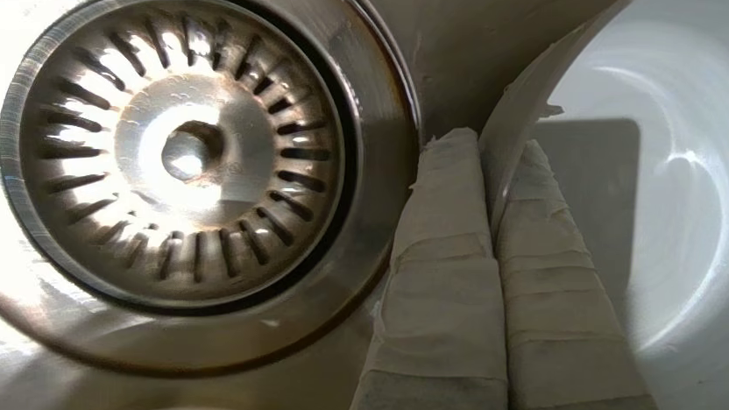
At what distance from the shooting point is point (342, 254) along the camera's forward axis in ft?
0.52

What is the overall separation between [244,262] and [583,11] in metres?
0.12

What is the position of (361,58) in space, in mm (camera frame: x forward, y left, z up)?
(146, 1, 38)

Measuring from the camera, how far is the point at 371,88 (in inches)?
5.84

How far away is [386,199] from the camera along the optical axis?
0.16m

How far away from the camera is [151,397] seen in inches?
6.33

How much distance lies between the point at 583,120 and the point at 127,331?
0.14 m

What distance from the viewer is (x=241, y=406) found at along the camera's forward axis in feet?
0.54

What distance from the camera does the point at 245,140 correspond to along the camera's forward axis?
0.492 ft

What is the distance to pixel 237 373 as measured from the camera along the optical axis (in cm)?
16.2

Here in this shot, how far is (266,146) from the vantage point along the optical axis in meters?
0.15

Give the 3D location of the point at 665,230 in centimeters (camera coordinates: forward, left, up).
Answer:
(16.2, -9.2, -0.8)

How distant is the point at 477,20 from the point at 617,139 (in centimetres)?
5.3

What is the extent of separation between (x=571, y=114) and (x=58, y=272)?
0.14 meters

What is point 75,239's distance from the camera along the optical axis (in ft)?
0.49

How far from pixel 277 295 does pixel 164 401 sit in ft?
0.14

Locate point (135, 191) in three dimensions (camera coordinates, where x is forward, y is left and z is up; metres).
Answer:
(0.149, 0.058, 0.004)

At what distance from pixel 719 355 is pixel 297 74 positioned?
14.3cm
